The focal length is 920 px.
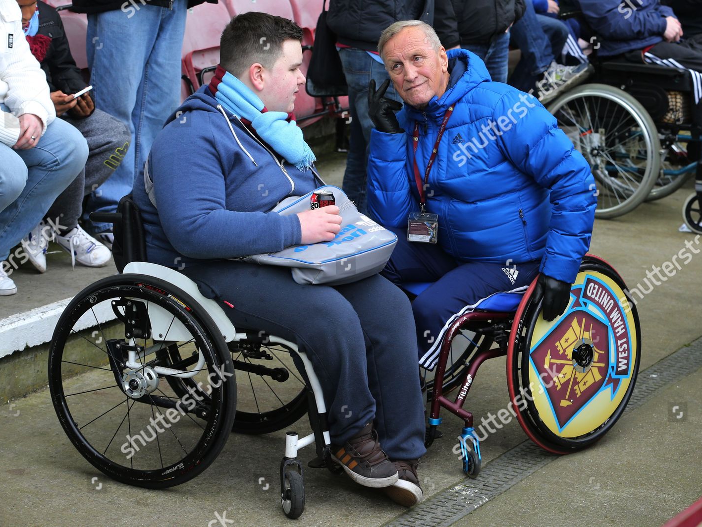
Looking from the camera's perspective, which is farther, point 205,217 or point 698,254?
point 698,254

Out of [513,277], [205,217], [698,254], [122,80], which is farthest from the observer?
[698,254]

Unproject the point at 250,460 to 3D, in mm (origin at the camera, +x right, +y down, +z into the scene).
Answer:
(-324, 633, 2955)

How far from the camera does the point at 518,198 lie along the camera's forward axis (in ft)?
9.64

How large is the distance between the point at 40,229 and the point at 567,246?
2.19 metres

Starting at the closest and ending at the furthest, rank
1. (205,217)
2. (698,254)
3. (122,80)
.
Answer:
(205,217), (122,80), (698,254)

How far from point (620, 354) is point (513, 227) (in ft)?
1.90

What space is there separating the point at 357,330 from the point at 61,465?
1.08 metres

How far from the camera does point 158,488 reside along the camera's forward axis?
2.70 meters

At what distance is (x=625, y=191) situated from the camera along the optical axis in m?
6.00

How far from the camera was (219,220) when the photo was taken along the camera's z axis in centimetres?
245

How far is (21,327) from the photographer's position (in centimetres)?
322

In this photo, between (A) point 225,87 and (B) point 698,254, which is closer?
(A) point 225,87

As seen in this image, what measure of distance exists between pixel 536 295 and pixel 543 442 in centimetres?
49

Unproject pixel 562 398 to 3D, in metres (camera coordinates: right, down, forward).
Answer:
(0.67, 0.43, 2.92)

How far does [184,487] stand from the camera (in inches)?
109

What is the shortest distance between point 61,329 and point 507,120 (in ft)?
4.87

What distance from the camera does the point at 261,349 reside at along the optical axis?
150 inches

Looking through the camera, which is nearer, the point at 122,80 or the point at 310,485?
the point at 310,485

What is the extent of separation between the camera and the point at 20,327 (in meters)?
3.21

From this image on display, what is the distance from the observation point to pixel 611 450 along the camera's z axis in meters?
3.04

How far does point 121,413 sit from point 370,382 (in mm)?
1054

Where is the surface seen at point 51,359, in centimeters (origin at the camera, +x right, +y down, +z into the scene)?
(-88, 28, 270)
